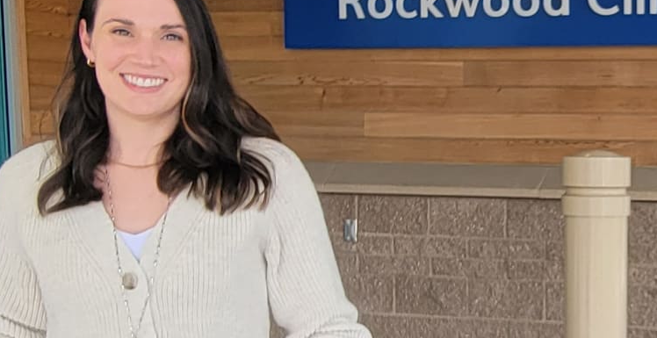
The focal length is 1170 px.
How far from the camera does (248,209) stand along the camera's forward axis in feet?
5.16

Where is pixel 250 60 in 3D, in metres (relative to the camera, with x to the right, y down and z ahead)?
(-0.35, -0.49, 5.32)

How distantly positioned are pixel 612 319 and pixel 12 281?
1583 mm

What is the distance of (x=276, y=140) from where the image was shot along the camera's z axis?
1703 mm

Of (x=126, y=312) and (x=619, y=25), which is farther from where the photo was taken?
(x=619, y=25)

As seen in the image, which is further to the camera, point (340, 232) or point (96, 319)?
point (340, 232)

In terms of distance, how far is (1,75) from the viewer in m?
5.34

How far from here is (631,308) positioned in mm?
4716

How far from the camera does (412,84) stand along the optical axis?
5035mm

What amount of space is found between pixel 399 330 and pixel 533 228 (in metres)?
0.75

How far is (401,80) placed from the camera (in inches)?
199

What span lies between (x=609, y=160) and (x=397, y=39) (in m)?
2.39

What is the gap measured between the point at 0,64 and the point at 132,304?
13.3ft

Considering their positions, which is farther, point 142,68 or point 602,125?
point 602,125

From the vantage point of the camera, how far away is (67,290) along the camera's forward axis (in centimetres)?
157

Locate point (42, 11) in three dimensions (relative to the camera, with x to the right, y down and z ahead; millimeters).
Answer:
(-1328, -730, 5474)

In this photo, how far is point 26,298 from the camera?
165 cm

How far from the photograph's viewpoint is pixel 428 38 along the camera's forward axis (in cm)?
497

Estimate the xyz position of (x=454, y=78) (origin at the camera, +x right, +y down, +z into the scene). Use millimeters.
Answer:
(533, -383, 4967)

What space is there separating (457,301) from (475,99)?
86cm

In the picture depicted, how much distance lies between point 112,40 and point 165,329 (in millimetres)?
397
